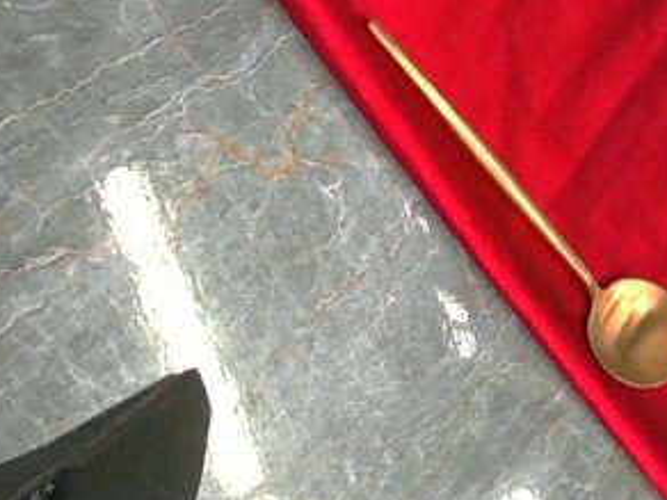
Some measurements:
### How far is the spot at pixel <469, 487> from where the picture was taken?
Around 373mm.

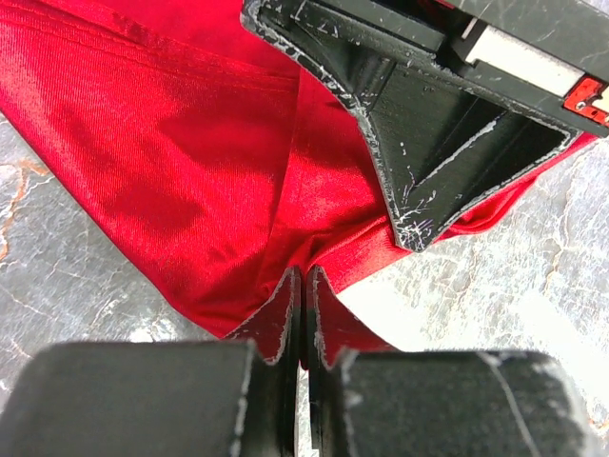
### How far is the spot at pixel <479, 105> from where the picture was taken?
Around 111mm.

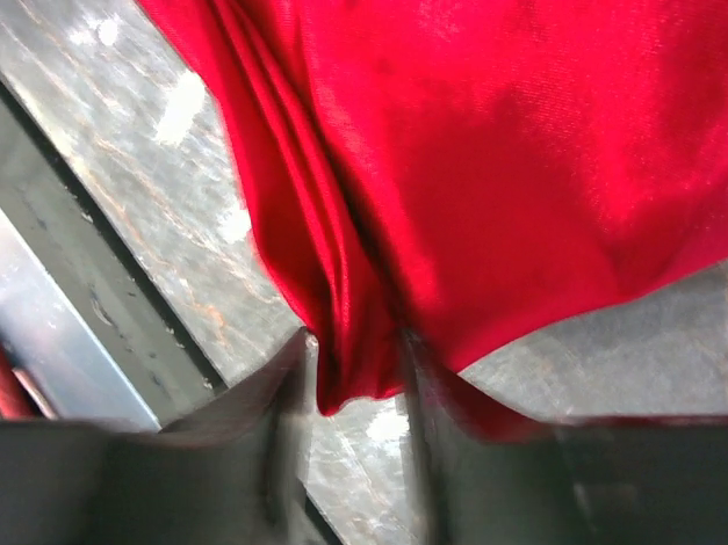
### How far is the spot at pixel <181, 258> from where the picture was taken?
Around 249mm.

